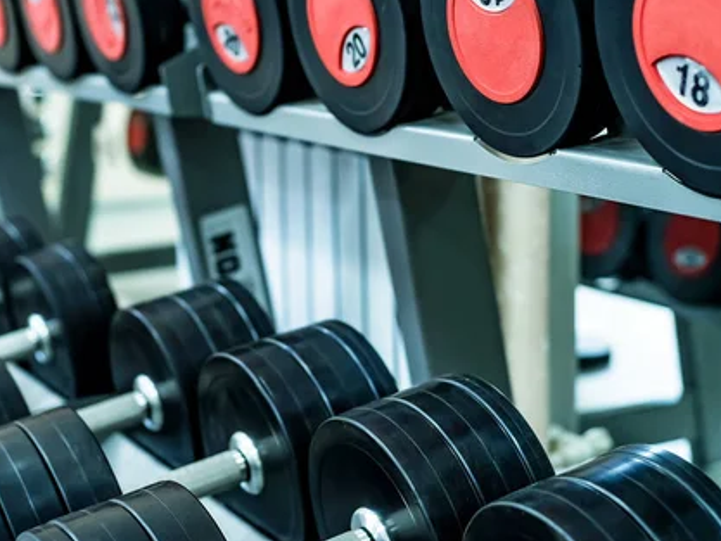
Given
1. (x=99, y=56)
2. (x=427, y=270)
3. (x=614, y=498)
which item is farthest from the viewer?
(x=99, y=56)

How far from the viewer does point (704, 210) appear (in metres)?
0.67

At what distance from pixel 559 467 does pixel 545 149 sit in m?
0.97

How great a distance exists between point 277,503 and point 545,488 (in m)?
0.41

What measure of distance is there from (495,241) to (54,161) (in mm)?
2989

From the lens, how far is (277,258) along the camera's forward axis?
1687 mm

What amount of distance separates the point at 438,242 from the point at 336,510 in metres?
0.27

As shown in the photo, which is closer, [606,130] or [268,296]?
[606,130]

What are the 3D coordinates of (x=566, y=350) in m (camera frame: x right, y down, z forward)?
(0.32, 0.13, 1.76)

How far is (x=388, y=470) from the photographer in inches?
32.7

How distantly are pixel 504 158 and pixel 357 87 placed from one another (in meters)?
0.17

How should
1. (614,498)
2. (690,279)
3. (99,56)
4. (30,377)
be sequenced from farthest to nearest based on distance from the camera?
(690,279), (30,377), (99,56), (614,498)

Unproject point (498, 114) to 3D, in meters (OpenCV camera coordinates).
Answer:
(0.10, -0.11, 0.79)

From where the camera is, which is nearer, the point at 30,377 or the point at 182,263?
the point at 30,377

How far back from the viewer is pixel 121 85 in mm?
1281

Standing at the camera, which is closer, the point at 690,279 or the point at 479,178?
the point at 479,178

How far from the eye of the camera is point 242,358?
1.03 m

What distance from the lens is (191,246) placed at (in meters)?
1.39

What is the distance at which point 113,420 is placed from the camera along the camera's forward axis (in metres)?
1.19

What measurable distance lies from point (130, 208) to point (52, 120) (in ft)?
1.42

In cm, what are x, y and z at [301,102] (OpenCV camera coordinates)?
(-6, -16, 105)

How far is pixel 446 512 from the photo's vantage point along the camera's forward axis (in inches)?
32.2

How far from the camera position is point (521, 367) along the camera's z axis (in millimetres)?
1478
